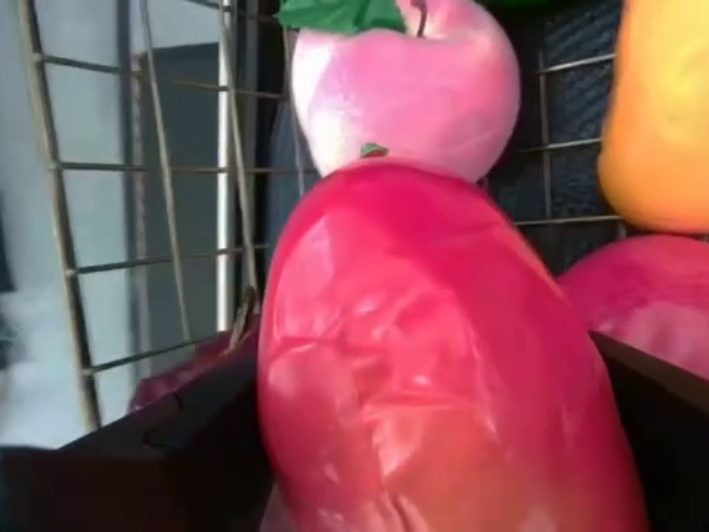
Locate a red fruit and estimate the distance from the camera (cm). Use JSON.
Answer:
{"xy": [427, 368], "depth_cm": 6.7}

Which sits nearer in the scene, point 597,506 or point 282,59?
point 597,506

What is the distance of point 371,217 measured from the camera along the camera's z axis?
75 millimetres

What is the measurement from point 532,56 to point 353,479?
0.172 m

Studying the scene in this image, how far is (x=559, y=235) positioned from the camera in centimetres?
18.1

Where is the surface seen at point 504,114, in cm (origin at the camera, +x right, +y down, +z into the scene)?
(4.9, -4.9, 15.2)

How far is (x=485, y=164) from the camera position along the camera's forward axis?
16.0cm

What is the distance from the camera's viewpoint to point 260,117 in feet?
0.811

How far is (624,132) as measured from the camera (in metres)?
0.133

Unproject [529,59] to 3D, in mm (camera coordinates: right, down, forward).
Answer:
(68, -80, 180)

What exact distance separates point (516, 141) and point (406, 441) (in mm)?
153

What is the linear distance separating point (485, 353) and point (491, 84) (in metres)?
0.108

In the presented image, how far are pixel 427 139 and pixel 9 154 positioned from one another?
245.3cm

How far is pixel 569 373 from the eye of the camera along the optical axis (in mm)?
71

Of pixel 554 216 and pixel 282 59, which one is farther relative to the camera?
pixel 282 59

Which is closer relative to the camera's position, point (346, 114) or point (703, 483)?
point (703, 483)

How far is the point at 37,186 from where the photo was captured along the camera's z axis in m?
2.001

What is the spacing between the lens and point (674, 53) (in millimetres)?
116
